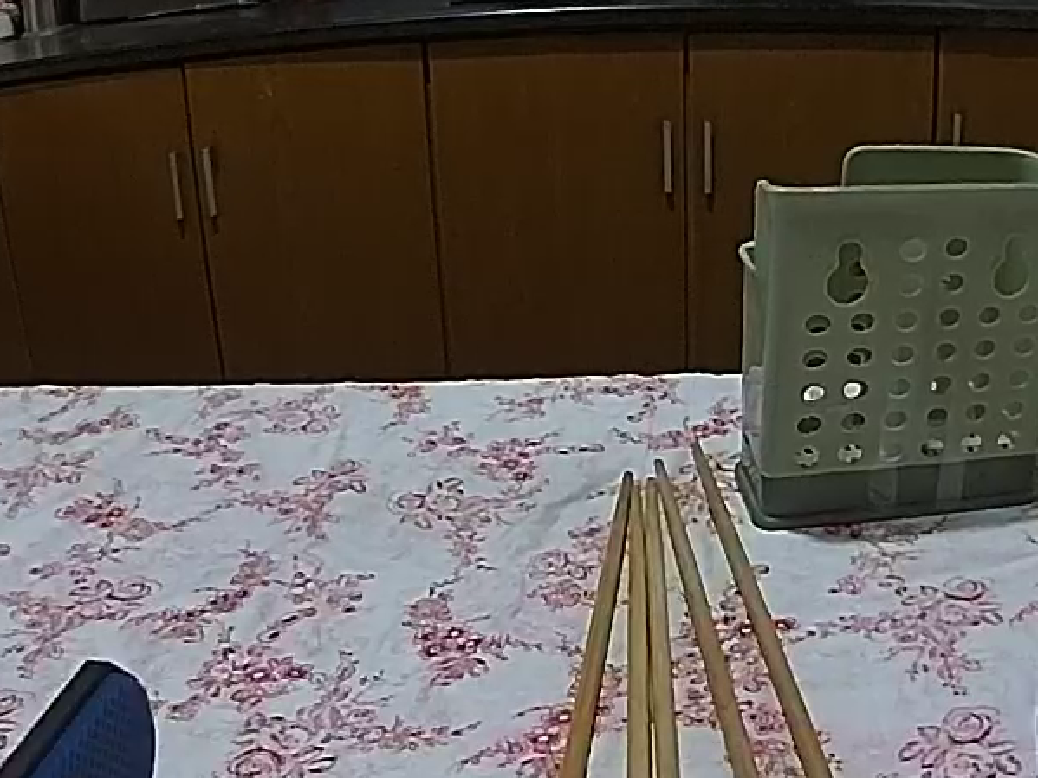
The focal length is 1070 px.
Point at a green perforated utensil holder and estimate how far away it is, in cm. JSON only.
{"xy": [907, 343], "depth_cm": 40.0}
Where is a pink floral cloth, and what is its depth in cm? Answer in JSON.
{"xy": [291, 551], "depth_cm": 41.2}
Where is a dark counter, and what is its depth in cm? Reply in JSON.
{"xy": [603, 14], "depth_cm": 145.4}
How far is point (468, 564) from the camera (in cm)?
41.0
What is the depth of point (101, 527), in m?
0.431
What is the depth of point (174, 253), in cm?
158.7
